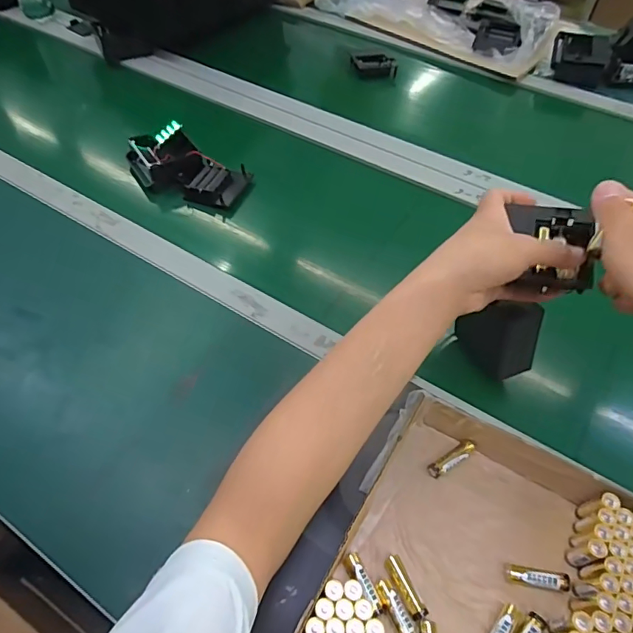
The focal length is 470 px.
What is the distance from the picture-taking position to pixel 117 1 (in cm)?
87.4

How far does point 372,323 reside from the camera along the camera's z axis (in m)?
0.379

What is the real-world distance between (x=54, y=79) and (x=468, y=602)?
1348 mm

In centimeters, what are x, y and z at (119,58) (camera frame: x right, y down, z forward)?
(-39.4, -51.0, 93.8)

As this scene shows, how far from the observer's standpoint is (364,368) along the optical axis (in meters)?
0.369

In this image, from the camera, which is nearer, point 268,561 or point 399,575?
point 268,561

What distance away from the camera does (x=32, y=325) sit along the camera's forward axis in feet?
1.744

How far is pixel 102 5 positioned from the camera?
87.8cm

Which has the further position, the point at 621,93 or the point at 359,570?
the point at 621,93

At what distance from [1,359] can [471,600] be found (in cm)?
53.6

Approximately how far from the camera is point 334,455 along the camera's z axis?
0.363m

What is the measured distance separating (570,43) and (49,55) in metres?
1.127

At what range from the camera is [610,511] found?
0.383m

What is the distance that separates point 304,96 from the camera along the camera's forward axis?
132.5cm

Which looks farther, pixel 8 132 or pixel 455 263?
pixel 8 132

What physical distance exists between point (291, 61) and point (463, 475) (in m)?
1.142

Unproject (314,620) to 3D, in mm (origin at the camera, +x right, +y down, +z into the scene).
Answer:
(-2, 219, 330)

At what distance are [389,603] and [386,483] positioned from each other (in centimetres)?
9.6

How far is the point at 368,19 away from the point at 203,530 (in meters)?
1.078

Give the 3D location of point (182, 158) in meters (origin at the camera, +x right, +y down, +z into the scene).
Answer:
(-0.202, -0.235, 0.707)

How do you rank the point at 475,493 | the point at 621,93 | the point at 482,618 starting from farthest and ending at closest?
the point at 621,93 → the point at 475,493 → the point at 482,618

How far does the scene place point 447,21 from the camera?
104.7 centimetres

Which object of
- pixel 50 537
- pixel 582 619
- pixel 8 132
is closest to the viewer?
pixel 582 619
